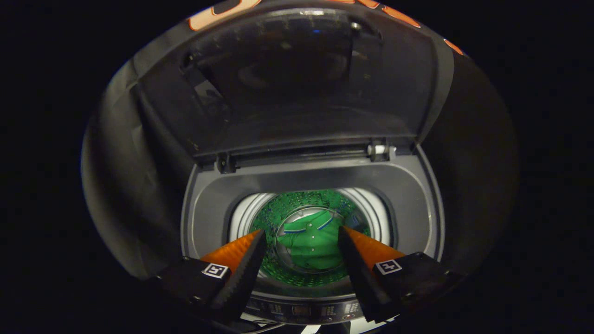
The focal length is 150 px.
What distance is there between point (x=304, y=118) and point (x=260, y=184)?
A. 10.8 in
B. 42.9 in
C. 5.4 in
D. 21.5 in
C.
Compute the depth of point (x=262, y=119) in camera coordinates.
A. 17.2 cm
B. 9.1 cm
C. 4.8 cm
A.
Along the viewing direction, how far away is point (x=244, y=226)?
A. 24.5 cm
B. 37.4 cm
A.
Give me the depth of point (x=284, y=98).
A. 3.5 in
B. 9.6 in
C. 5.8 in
C.
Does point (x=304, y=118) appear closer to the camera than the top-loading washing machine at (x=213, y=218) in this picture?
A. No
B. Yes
B.
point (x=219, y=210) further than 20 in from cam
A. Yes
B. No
B.
